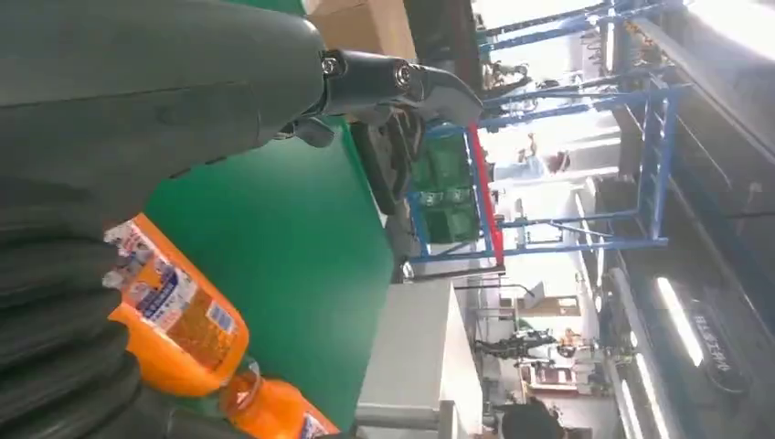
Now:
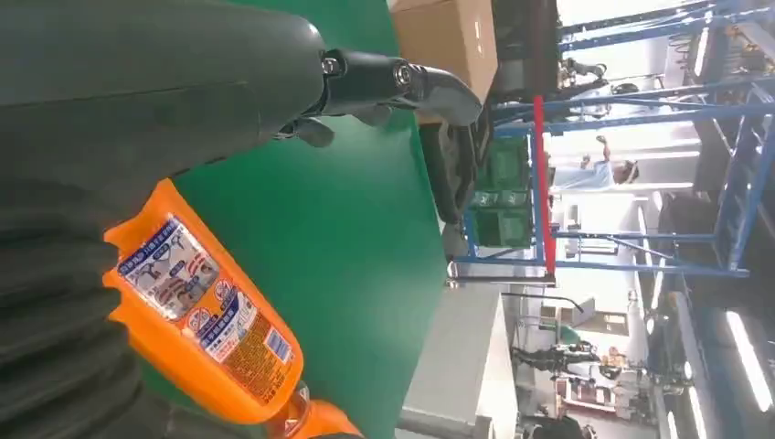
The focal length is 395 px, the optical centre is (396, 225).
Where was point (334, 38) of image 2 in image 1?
hidden
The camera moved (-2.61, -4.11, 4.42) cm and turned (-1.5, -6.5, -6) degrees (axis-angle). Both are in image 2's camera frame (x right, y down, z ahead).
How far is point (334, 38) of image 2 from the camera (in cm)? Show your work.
Same point in image 1: hidden, so can't triangulate
Depth ≈ 51.4 cm
